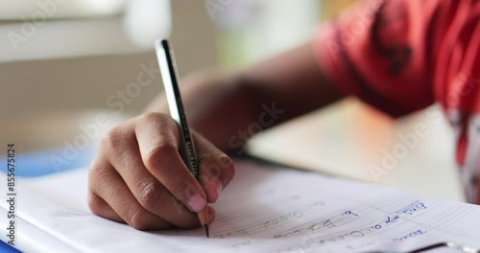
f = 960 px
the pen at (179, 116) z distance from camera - 54.1cm
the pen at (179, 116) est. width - 0.8cm
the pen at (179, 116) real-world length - 11.5cm
